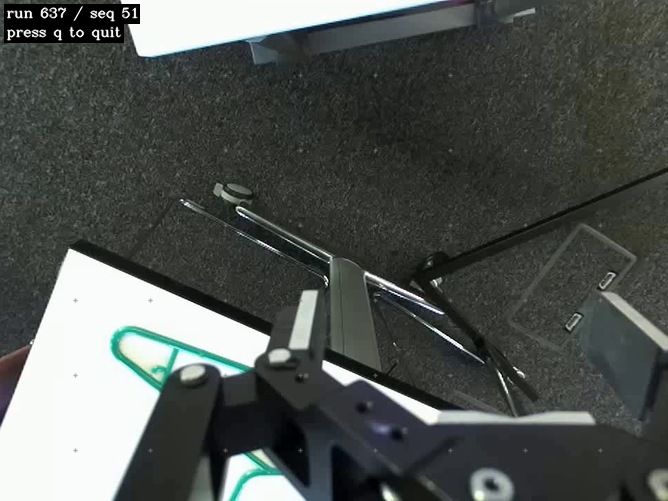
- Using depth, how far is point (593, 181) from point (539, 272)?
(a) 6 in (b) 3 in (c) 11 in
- c
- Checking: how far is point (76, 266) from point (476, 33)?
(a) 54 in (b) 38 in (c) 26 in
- b
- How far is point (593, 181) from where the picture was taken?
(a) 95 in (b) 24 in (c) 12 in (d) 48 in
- d
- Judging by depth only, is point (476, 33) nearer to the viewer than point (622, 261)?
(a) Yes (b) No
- a
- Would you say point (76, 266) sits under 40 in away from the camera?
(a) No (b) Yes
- b
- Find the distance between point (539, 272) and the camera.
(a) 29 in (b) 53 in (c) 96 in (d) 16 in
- b
